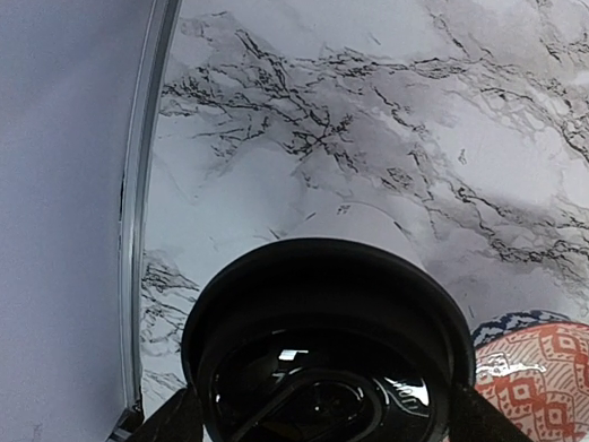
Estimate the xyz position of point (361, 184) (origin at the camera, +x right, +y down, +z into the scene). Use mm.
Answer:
(35, -19, 198)

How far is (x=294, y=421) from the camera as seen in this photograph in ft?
0.316

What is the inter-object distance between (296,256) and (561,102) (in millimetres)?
173

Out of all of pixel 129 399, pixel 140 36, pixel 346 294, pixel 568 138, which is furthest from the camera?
pixel 129 399

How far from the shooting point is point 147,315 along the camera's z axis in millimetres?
255

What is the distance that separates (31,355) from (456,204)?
280 mm

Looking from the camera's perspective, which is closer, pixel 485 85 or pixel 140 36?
pixel 485 85

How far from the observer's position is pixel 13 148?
0.158m

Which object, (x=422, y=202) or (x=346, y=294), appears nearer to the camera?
(x=346, y=294)

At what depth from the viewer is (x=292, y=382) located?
0.092 meters

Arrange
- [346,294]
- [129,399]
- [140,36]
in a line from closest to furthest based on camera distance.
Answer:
[346,294]
[140,36]
[129,399]

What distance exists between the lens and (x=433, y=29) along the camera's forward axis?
168 millimetres

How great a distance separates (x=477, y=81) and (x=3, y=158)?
246 millimetres

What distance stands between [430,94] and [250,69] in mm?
95

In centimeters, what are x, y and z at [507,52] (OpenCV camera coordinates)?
(10.9, -8.7, 16.3)

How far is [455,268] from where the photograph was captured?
0.201 m

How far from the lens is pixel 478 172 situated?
184 millimetres

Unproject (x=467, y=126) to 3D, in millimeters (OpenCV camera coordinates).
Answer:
(89, -49, 179)

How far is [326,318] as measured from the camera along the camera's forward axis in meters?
0.086

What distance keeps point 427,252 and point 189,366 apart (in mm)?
146

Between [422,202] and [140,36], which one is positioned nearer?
[422,202]

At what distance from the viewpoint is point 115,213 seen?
0.256m

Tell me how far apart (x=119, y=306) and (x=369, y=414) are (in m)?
0.249
